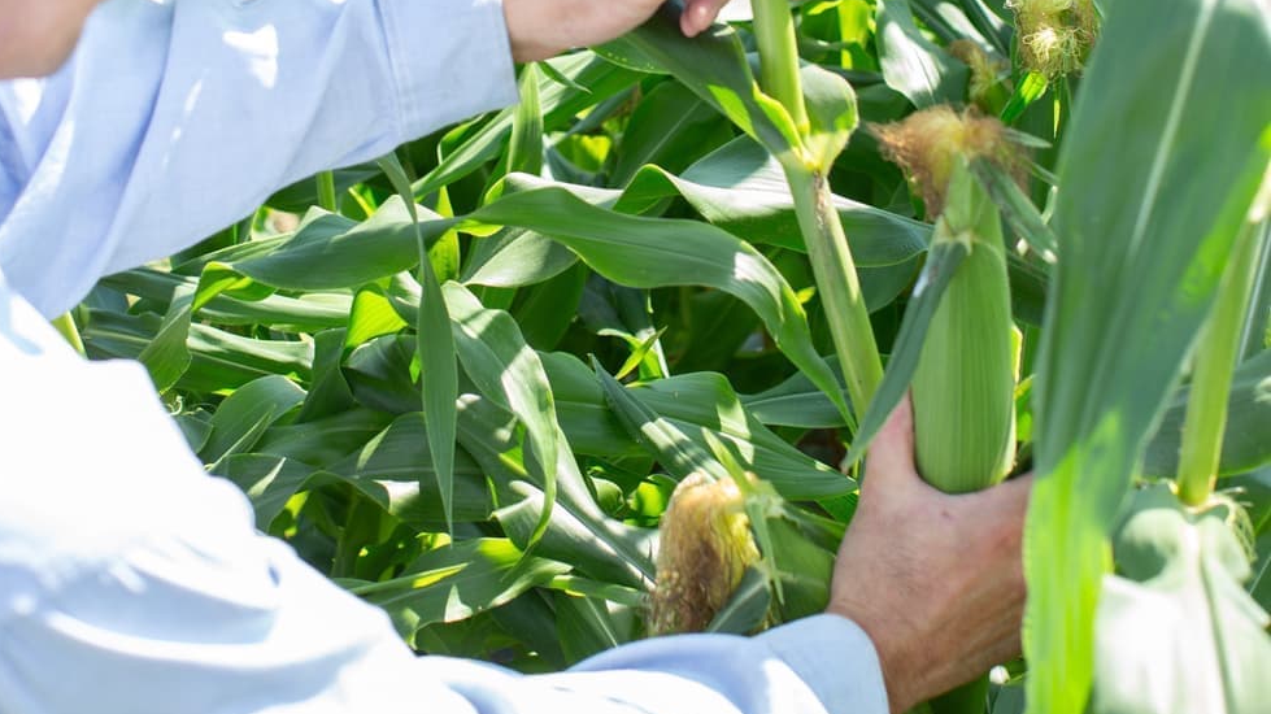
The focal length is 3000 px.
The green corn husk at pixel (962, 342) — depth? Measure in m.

Around 1.4 m

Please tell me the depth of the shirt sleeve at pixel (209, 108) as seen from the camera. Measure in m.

Around 1.7 m

